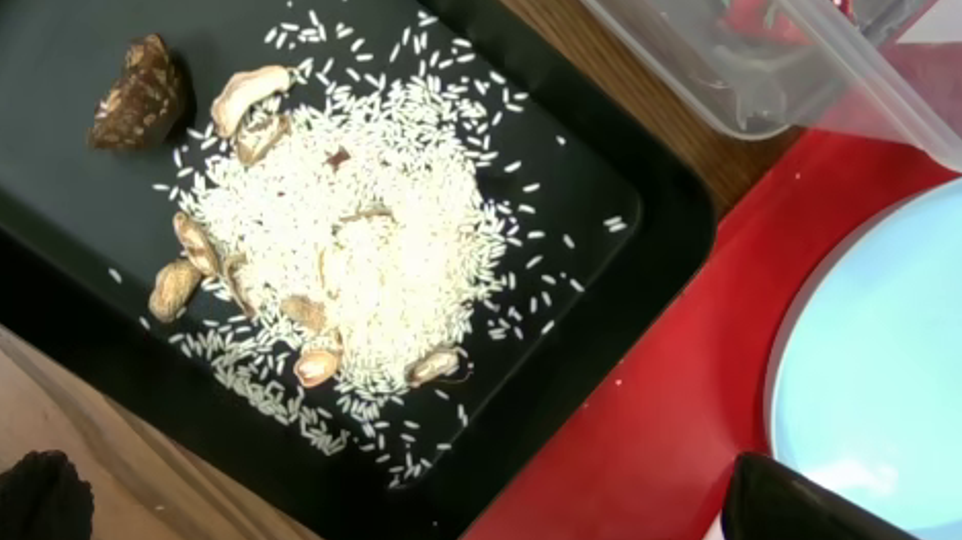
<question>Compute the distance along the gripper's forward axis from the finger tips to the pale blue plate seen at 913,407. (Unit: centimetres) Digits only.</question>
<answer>15.9</answer>
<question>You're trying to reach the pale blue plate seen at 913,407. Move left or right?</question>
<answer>right</answer>
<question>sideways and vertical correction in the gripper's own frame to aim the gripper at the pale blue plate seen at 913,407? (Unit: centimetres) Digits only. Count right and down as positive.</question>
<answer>[22.2, 11.5]</answer>
